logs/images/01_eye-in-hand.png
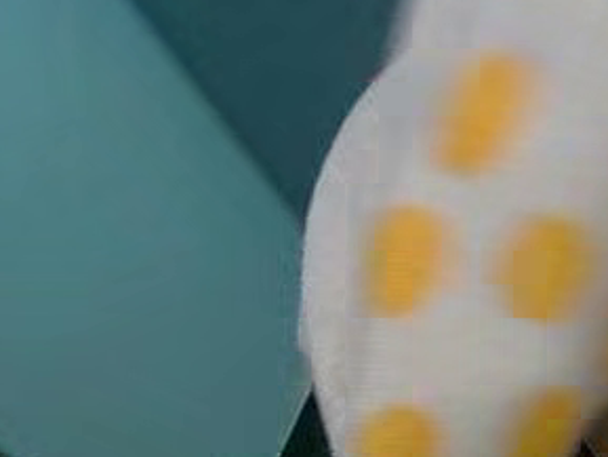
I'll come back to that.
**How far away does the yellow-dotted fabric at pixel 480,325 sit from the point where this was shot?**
About 6.2 centimetres from the camera.

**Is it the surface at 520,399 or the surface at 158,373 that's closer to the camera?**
It looks like the surface at 520,399 is nearer.

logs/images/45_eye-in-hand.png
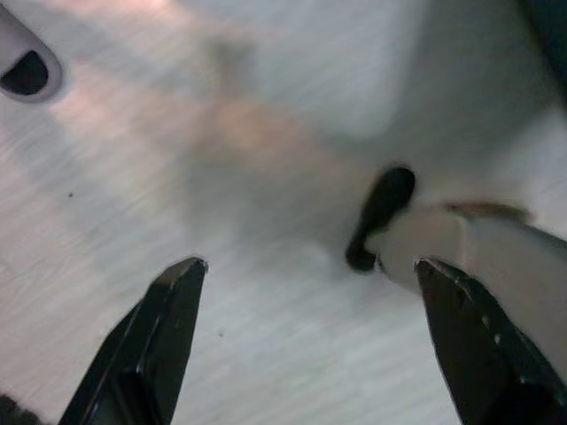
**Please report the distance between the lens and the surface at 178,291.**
Maybe 8.6 centimetres.

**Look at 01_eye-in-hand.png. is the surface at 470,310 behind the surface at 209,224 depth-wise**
no

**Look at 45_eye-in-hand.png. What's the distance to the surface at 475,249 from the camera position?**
That's 21.0 centimetres.

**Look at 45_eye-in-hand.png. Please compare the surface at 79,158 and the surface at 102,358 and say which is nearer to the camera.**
The surface at 102,358 sits closer.

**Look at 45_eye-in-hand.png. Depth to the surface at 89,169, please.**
Maybe 55.1 centimetres.

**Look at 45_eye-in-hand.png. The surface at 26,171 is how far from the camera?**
I'd say 55.1 centimetres.

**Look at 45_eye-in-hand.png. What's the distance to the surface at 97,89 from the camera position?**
53.0 centimetres from the camera.

